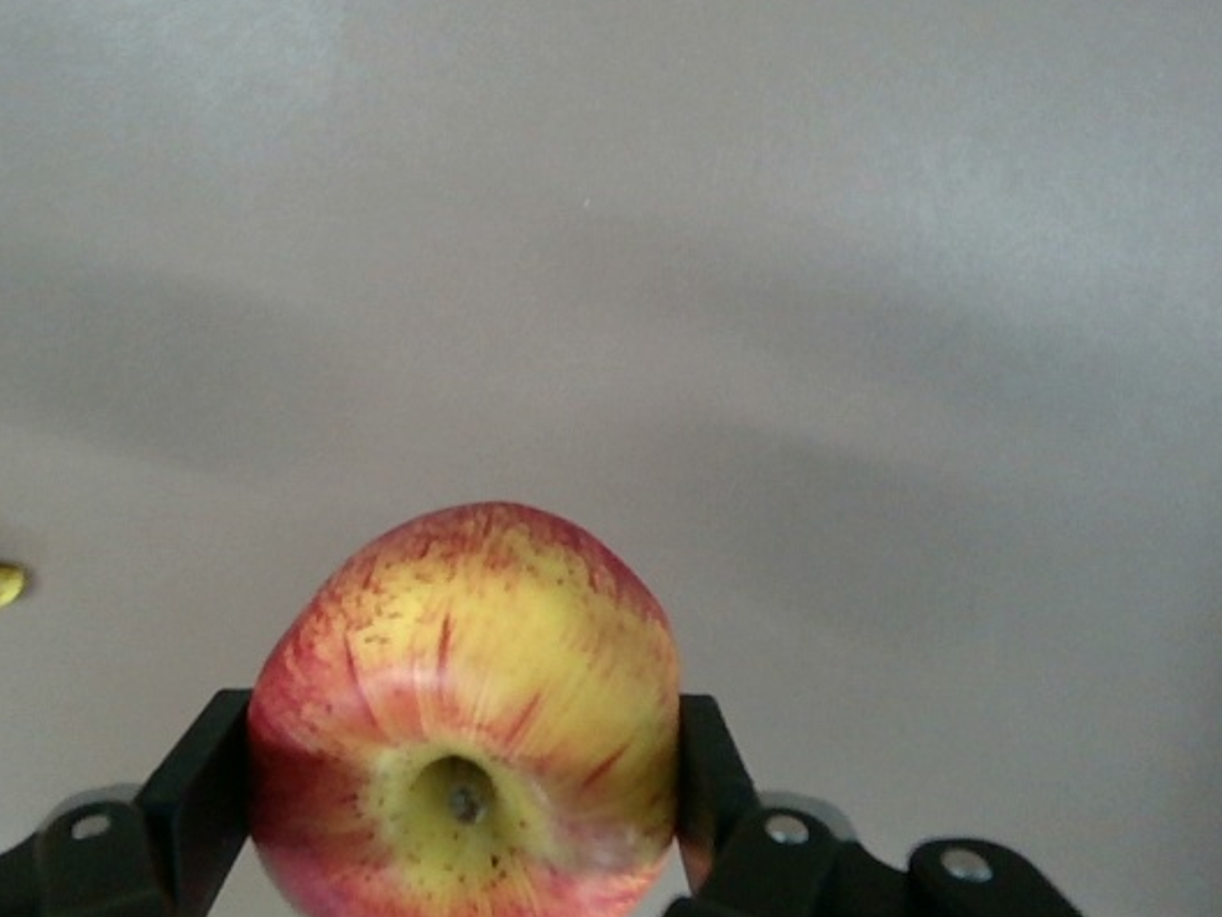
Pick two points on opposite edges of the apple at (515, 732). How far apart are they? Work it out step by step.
Actual size ~ 6.5 cm
Edges: (248, 732), (675, 732)
Apparent size = 675 - 248 = 427 px
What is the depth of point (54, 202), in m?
0.340
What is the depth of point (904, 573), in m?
0.372
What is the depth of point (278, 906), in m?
0.436
